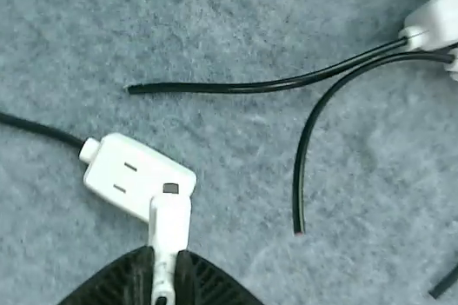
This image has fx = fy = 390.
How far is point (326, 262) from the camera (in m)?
0.226
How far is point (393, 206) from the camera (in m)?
0.215
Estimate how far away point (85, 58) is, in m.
0.206
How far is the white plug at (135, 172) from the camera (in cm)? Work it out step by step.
True size ≈ 3.2 cm
Edges: (117, 206), (149, 147)
Apparent size = √((149 − 117)² + (206 − 147)²) = 67 px
Distance from the camera = focal length × true size ÷ apparent size = 390 × 3.2 ÷ 67 = 18.6 cm
